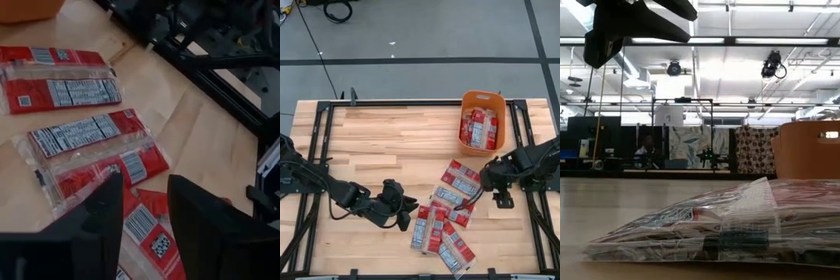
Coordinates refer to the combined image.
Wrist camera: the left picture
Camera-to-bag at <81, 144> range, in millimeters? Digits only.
297
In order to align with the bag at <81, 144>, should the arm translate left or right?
left
